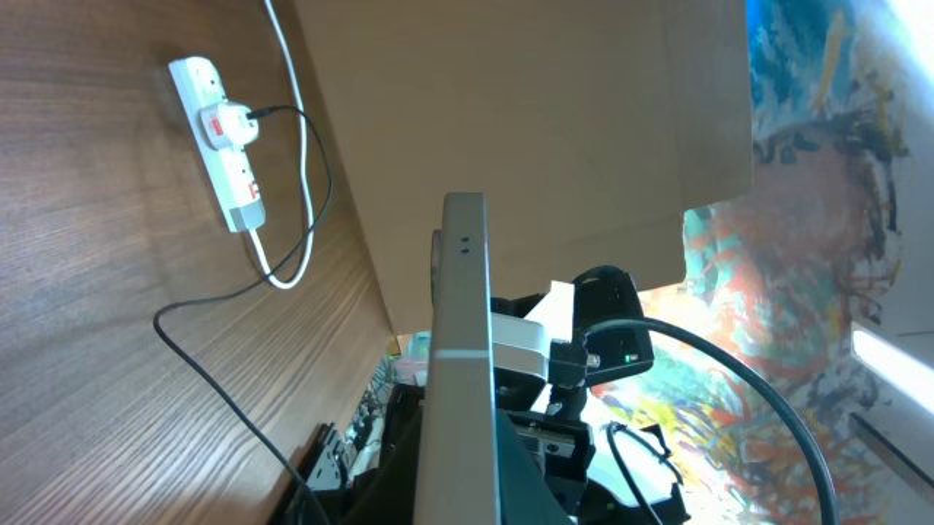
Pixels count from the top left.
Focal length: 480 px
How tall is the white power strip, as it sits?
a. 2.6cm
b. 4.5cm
a
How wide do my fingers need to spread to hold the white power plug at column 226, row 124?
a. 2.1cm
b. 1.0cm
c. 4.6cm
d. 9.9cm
c
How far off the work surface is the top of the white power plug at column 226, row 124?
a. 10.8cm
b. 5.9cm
b
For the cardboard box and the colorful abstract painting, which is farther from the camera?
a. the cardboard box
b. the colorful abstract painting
b
